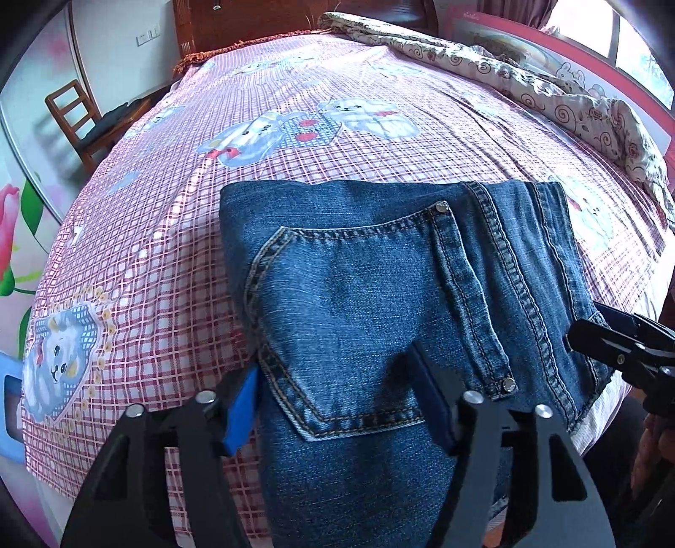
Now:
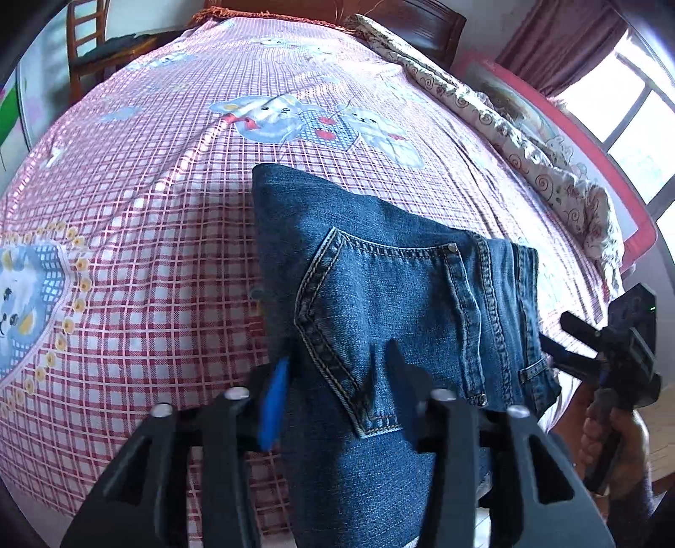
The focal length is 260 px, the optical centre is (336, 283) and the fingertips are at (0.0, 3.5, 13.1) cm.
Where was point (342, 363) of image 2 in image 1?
[279, 360]
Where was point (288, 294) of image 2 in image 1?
[241, 300]
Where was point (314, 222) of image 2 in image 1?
[259, 228]
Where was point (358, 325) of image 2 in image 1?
[297, 318]
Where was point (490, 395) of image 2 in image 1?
[522, 376]
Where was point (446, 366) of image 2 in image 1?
[442, 351]
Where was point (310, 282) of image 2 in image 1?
[251, 284]
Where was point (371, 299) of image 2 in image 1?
[336, 286]
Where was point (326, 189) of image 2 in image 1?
[277, 190]
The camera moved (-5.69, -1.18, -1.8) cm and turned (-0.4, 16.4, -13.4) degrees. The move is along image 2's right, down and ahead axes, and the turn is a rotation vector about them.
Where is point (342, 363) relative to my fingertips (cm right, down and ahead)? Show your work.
Match in image 1: (279, 360)
Lens distortion: small
With the camera's turn undone = (279, 360) rotated by (0.4, -16.4, 13.4) degrees = (175, 341)
Shift in x = 175 − 342 = -167 px
Pixels from centre = 175 − 336 = -161 px
Depth = (focal length × move right − pixels from centre × move ahead) / shift = (260 × (-5.69) − (-161) × (-1.8)) / (-167) = (-1479.4 − 289.8) / (-167) = -1769.2 / (-167) = 10.6 cm
Right of the camera = (x − centre x) × depth / focal length = (342 − 336) × 10.6 / 260 = 0.2 cm
Down from the camera = (y − centre y) × depth / focal length = (363 − 283) × 10.6 / 260 = 3.3 cm
From the fingertips = (right, down, depth) − fingertips = (0.2, 3.3, 10.6) − (0.0, 3.5, 13.1) = (0.2, -0.2, -2.5) cm
Between the fingers? yes
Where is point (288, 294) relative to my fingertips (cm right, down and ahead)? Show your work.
Match in image 1: (241, 300)
Lens distortion: small
With the camera's turn undone = (241, 300) rotated by (0.4, -16.4, 13.4) degrees = (143, 265)
Shift in x = 143 − 288 = -145 px
Pixels from centre = 143 − 336 = -193 px
Depth = (focal length × move right − pixels from centre × move ahead) / shift = (260 × (-5.69) − (-193) × (-1.8)) / (-145) = (-1479.4 − 347.4) / (-145) = -1826.8 / (-145) = 12.6 cm
Right of the camera = (x − centre x) × depth / focal length = (288 − 336) × 12.6 / 260 = -2.3 cm
Down from the camera = (y − centre y) × depth / focal length = (294 − 283) × 12.6 / 260 = 0.5 cm
From the fingertips = (right, down, depth) − fingertips = (-2.3, 0.5, 12.6) − (0.0, 3.5, 13.1) = (-2.3, -3.0, -0.5) cm
Between the fingers? no
